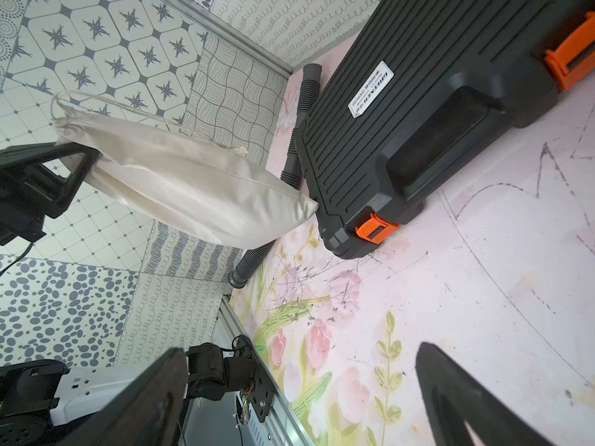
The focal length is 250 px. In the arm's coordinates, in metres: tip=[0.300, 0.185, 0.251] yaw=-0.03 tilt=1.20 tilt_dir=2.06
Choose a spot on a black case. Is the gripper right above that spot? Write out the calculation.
Black case: pixel (462, 51)
Going straight down, the gripper lands at: (512, 359)
Error right in the picture ≈ 0.065 m (measured parallel to the ground, though from here the point appears left of the landing spot)
Error up in the picture ≈ 0.251 m
Picture right, in the arm's axes = (cos(yaw), sin(yaw)) = (cos(-0.03), sin(-0.03)) = (1.000, -0.030)
Picture up, in the arm's axes = (-sin(yaw), cos(yaw)) = (0.030, 1.000)
Move = error right × picture right + error up × picture up = 0.065 × (1.000, -0.030) + 0.251 × (0.030, 1.000) = (0.073, 0.249) m
Goal = tip + move = (0.300, 0.185) + (0.073, 0.249) = (0.373, 0.434) m
Length of the move = √(0.073² + 0.249²) = 0.259 m
Lined up (within 0.02 m)? 0.259 ≥ 0.02, so no
